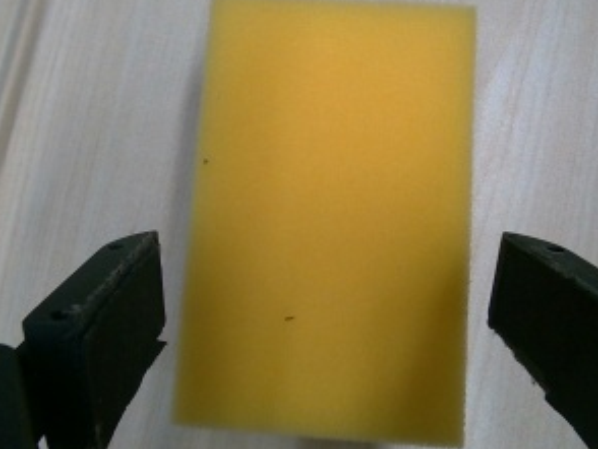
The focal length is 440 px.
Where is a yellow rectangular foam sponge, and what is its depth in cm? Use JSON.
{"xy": [322, 346], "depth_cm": 10.4}
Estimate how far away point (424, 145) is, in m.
0.109
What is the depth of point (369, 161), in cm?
10.8
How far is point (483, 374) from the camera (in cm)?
13.7
